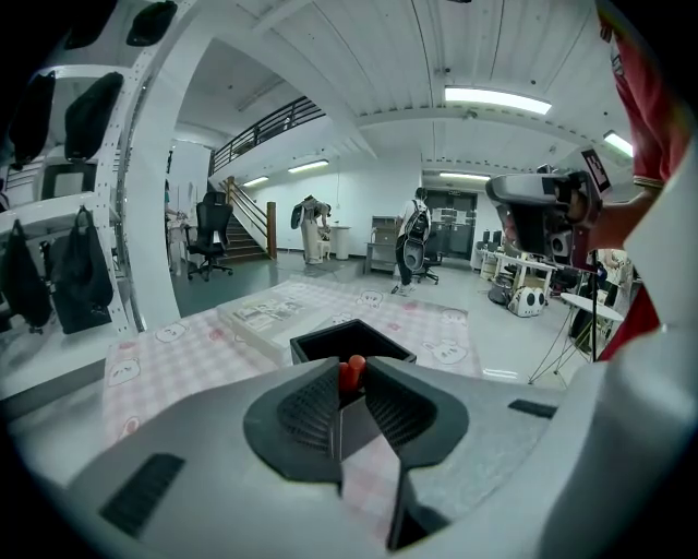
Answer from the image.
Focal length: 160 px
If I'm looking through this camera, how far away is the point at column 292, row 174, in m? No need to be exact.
4.11 m.
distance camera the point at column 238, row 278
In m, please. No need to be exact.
Roughly 2.00 m.
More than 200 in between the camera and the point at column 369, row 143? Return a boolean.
False
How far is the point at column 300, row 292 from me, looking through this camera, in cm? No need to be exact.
60 cm.
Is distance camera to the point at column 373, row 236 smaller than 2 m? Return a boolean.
False
